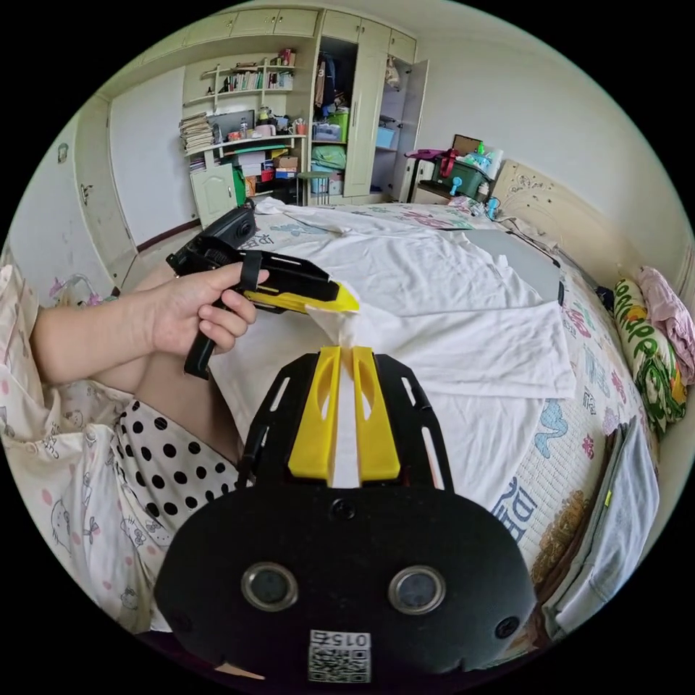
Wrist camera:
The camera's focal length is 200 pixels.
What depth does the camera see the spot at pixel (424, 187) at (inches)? About 73.9 in from the camera.
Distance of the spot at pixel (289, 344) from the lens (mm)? Roughly 322 mm.
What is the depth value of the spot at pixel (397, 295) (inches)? It's about 16.3 in away.
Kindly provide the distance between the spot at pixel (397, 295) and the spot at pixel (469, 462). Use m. Estimated: 0.336 m.
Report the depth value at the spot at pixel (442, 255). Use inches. About 22.3 in from the camera.
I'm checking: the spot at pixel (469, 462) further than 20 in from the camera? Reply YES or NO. NO.
